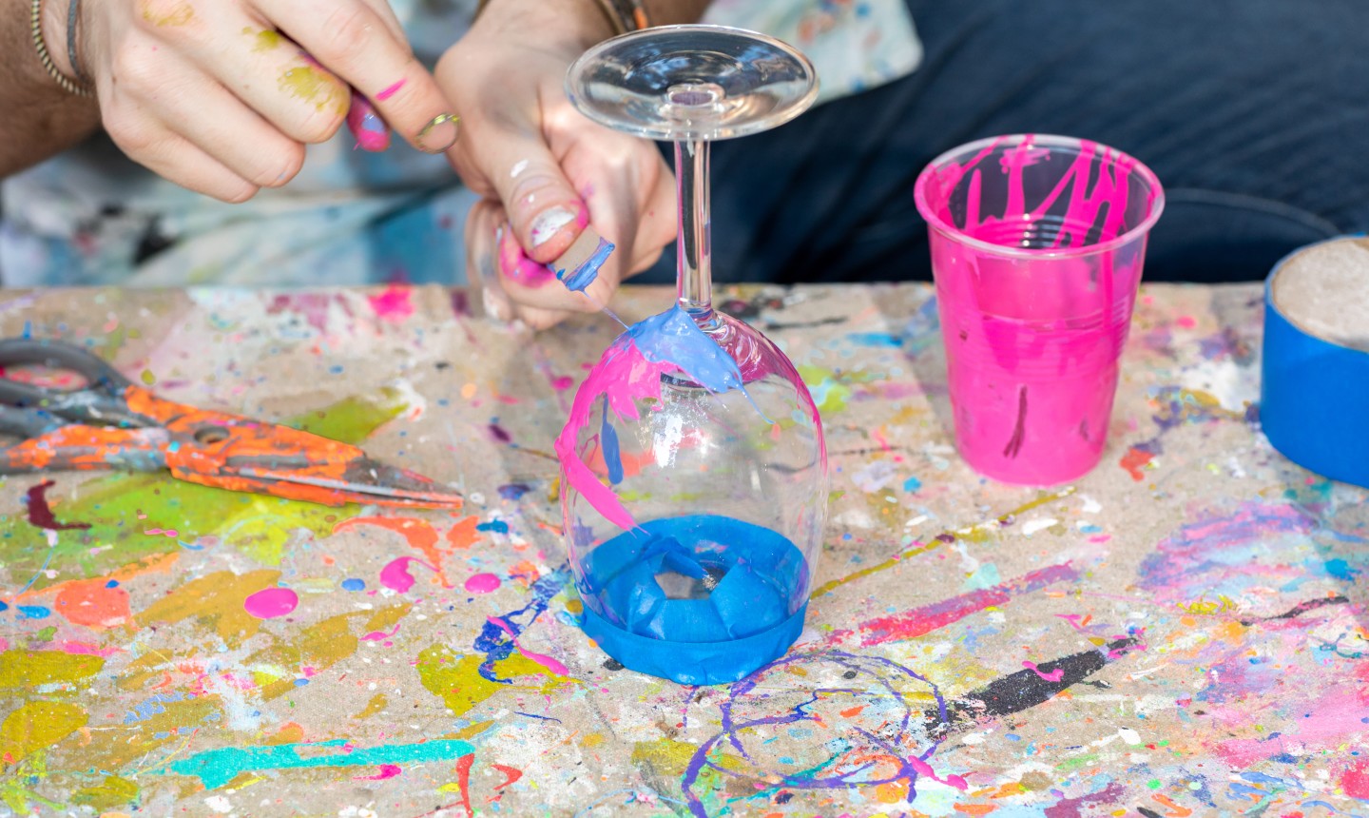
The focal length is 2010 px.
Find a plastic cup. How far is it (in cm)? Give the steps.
Pixel: (1036, 293)
Endpoints: (1029, 482), (1042, 137)
Apparent size = sqrt((1042 - 1029)^2 + (482 - 137)^2) = 345 px
Real size: about 9.8 cm
Depth = focal length * real size / apparent size = 2010 * 9.8 / 345 = 57.1 cm
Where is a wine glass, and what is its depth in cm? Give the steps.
Pixel: (693, 398)
Endpoints: (693, 30), (693, 683)
Apparent size = 683 - 30 = 653 px
Real size: about 16.8 cm
Depth = focal length * real size / apparent size = 2010 * 16.8 / 653 = 51.7 cm
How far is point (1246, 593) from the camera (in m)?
0.540
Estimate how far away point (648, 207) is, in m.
0.618
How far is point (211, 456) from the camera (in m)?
0.571
